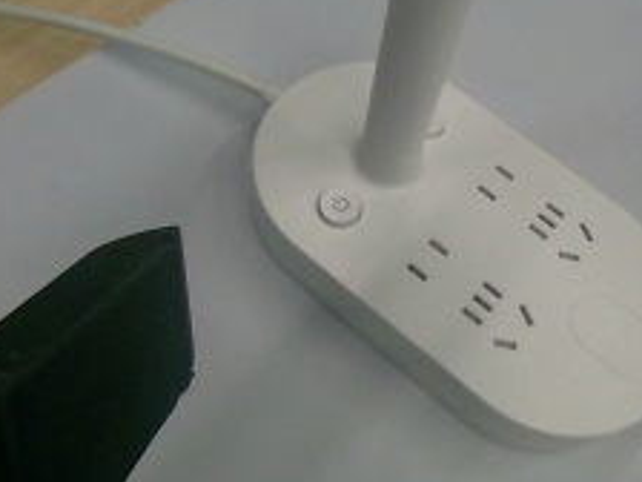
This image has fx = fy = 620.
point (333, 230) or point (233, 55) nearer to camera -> Point (333, 230) is nearer.
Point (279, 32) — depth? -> It's roughly 30.2 cm from the lens.
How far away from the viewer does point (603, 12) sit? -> Somewhere near 32.5 cm.
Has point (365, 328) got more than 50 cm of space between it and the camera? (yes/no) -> No
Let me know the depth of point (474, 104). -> About 25.0 cm.
